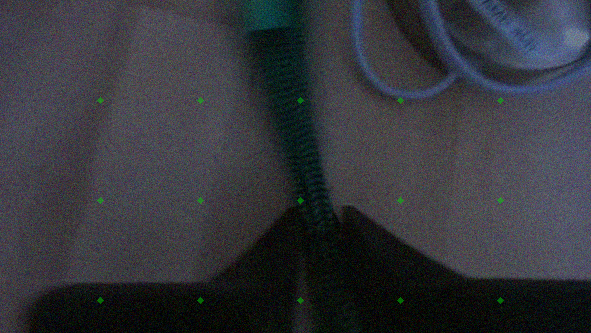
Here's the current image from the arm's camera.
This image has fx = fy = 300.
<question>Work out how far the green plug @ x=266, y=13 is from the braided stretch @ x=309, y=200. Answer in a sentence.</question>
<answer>They're about 60 millimeters apart.</answer>
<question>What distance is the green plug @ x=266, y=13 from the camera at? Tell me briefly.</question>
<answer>Close to 95 millimeters.</answer>
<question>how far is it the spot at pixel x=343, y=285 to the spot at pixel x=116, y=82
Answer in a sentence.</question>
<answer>They're about 98 millimeters apart.</answer>
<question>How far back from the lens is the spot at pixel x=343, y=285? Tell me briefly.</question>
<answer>92 millimeters from the camera.</answer>
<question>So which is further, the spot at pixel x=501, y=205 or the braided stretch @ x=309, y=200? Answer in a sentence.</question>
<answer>The spot at pixel x=501, y=205 is further away.</answer>
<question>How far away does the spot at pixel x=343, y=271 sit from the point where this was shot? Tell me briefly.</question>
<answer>Maybe 98 millimeters.</answer>
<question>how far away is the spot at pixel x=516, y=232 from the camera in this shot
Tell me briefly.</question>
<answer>Estimated at 115 millimeters.</answer>
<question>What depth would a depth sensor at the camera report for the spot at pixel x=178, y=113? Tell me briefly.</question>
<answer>Approximately 100 millimeters.</answer>
